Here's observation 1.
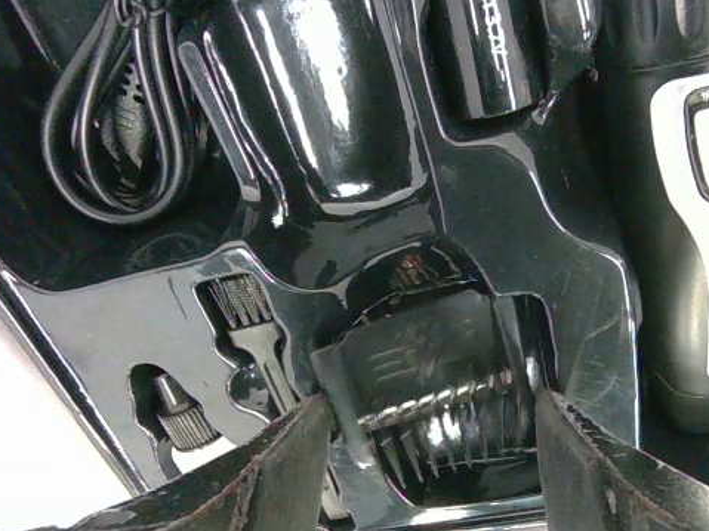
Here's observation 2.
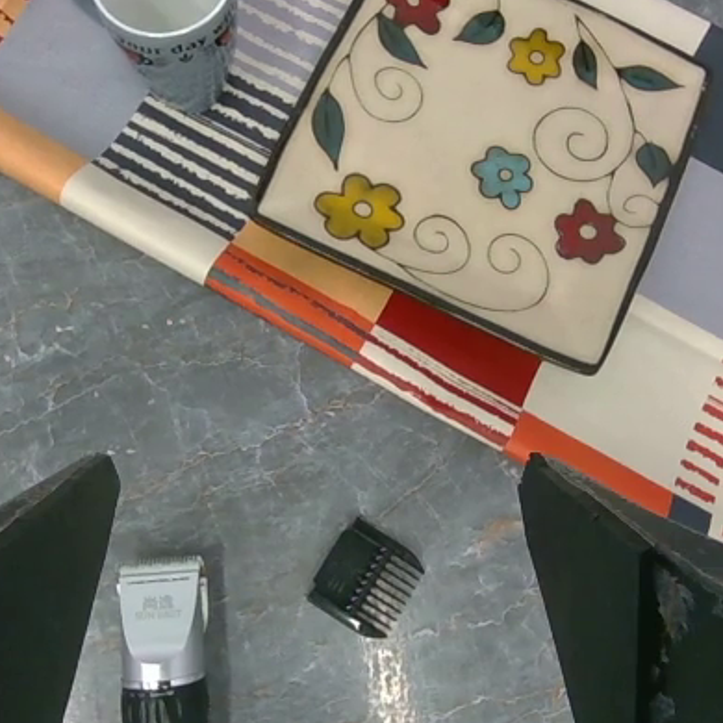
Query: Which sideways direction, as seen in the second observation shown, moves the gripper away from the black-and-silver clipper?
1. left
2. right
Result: 2
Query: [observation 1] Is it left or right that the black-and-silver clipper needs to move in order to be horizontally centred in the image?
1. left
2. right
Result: 1
